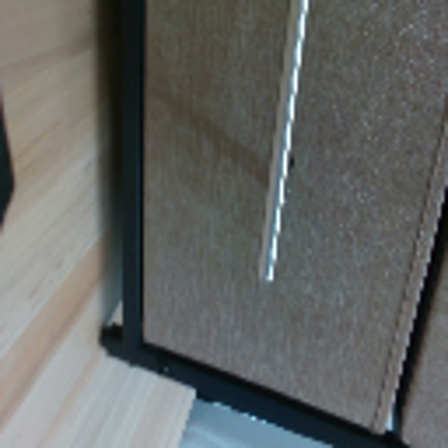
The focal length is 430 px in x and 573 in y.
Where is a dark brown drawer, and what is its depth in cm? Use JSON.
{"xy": [211, 194], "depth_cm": 30.2}
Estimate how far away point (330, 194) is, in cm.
28.1
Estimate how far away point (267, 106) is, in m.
0.28
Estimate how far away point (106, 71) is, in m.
0.31
